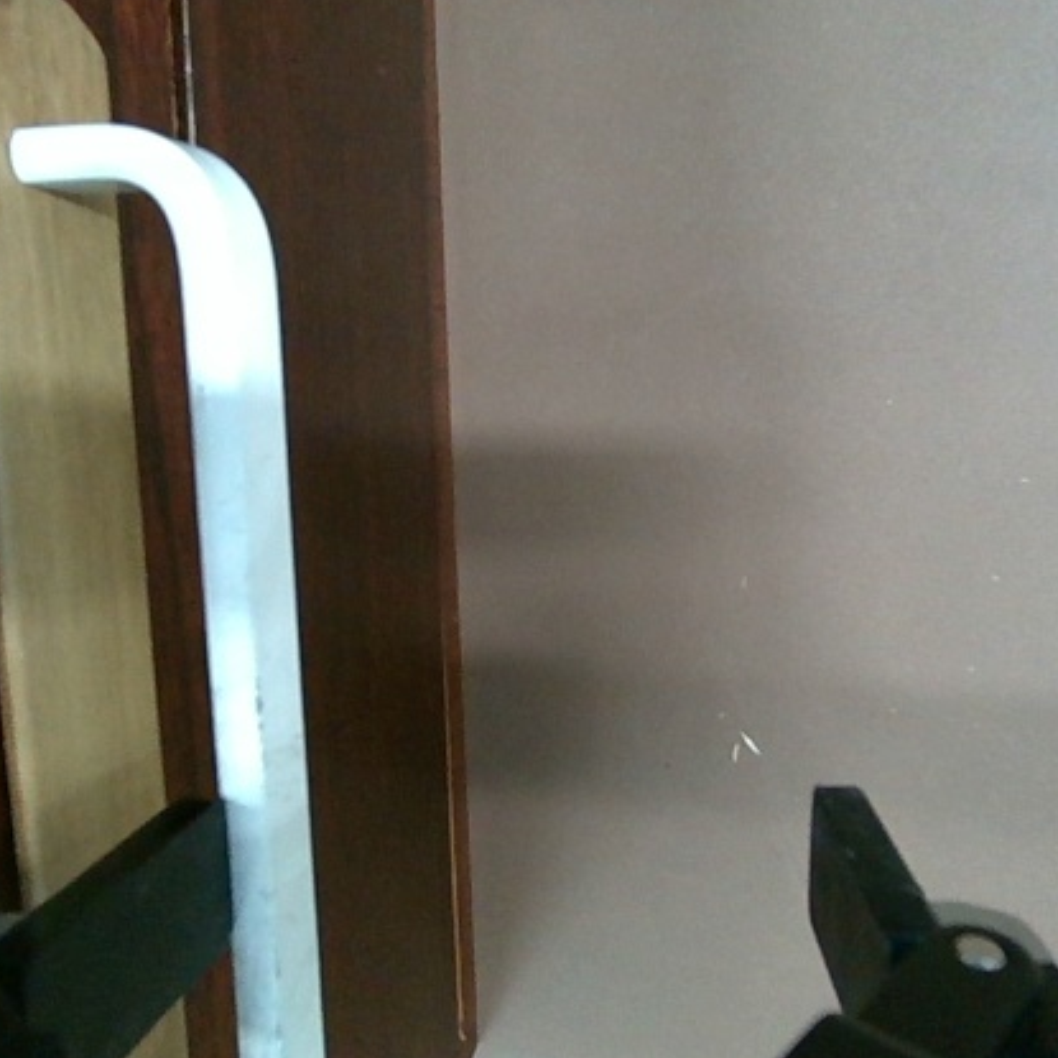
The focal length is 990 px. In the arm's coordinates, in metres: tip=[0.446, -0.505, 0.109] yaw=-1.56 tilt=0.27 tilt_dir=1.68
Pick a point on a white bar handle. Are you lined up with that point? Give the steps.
White bar handle: at (246, 582)
Going straight down, the gripper lands at: (658, 635)
Error right in the image ≈ -0.024 m
Error up in the image ≈ 0.051 m
Image right, in the arm's axes = (cos(yaw), sin(yaw)) = (cos(-1.56), sin(-1.56)) = (0.011, -1.000)
Image up, in the arm's axes = (-sin(yaw), cos(yaw)) = (1.000, 0.011)
Move = error right × image right + error up × image up = -0.024 × (0.011, -1.000) + 0.051 × (1.000, 0.011) = (0.051, 0.025) m
Target = tip + move = (0.446, -0.505) + (0.051, 0.025) = (0.497, -0.480) m
Distance to move = √(0.051² + 0.025²) = 0.057 m
Lined up (within 0.02 m)? 0.057 ≥ 0.02, so no
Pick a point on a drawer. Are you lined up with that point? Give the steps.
Drawer: at (307, 353)
Going straight down, the gripper lands at: (658, 635)
Error right in the image ≈ -0.060 m
Error up in the image ≈ 0.081 m
Image right, in the arm's axes = (cos(yaw), sin(yaw)) = (cos(-1.56), sin(-1.56)) = (0.011, -1.000)
Image up, in the arm's axes = (-sin(yaw), cos(yaw)) = (1.000, 0.011)
Move = error right × image right + error up × image up = -0.060 × (0.011, -1.000) + 0.081 × (1.000, 0.011) = (0.080, 0.061) m
Target = tip + move = (0.446, -0.505) + (0.080, 0.061) = (0.526, -0.444) m
Distance to move = √(0.080² + 0.061²) = 0.101 m
Lined up (within 0.02 m)? 0.101 ≥ 0.02, so no
